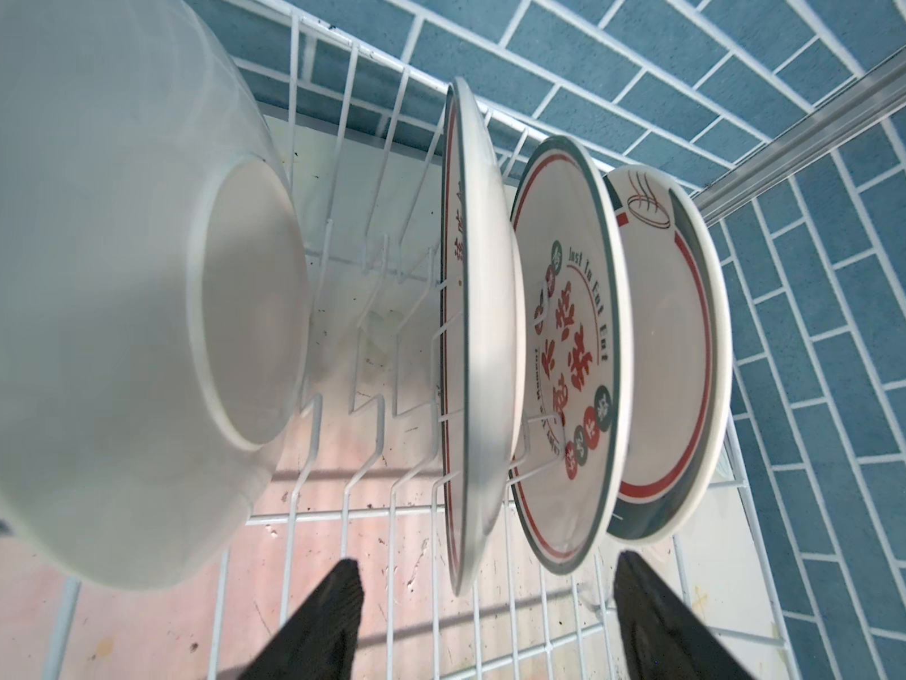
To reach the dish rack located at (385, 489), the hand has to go left.
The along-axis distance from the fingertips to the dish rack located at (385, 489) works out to 0.119 meters.
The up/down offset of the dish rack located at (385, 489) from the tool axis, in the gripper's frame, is 0.091 meters down.
